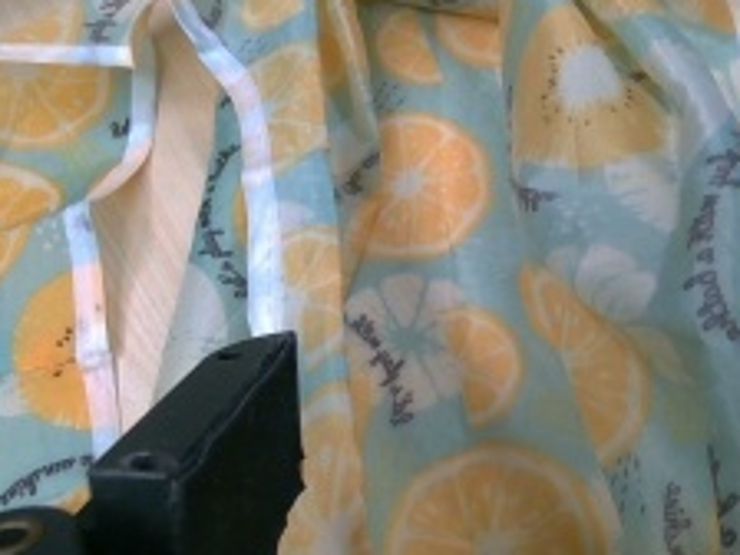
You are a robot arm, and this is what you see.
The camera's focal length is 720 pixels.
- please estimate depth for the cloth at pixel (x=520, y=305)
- about 196 mm
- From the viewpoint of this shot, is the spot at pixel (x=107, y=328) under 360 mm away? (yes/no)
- yes
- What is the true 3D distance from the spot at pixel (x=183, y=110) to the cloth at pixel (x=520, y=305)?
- about 126 mm
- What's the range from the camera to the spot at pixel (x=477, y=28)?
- about 244 mm
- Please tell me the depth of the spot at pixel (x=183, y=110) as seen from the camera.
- about 244 mm
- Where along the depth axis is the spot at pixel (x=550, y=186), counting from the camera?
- about 163 mm
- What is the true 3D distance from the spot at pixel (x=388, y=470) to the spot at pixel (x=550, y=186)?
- about 81 mm
